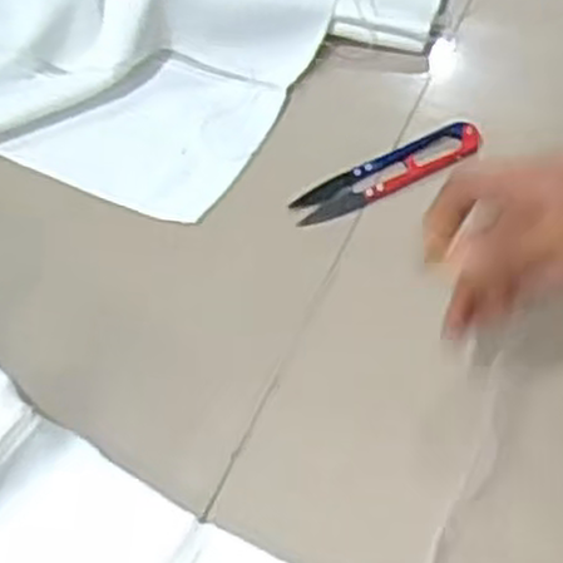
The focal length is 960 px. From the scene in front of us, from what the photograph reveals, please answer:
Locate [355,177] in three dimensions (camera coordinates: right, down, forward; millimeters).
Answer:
(43, -61, 561)

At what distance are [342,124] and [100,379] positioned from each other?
20.8 centimetres

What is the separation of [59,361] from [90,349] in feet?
0.055

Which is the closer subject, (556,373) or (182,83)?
(556,373)

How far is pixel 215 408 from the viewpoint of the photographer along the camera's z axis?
1.699 feet

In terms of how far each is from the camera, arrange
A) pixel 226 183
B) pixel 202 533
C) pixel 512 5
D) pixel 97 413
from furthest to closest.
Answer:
pixel 512 5, pixel 226 183, pixel 97 413, pixel 202 533

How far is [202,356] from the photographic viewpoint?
0.529 meters

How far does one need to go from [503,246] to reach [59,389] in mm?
254

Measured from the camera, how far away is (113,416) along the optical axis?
52.0 cm

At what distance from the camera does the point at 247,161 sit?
1.901ft

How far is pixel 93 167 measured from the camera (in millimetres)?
594

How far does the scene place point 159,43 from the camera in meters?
0.618

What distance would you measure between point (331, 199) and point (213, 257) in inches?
2.97

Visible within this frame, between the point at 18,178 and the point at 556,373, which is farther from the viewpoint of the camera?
the point at 18,178

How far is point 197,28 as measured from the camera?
61.5cm

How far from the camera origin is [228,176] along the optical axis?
0.578 metres

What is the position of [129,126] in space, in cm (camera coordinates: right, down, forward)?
(-9.4, -9.8, 60.5)

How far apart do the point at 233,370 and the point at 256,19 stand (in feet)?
0.764

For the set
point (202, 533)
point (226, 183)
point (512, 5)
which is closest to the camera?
point (202, 533)

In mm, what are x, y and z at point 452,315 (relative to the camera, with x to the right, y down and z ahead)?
(77, 15, 435)

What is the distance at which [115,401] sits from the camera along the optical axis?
52.3cm

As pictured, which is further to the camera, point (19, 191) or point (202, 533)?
point (19, 191)

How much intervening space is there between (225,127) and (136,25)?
0.094 metres
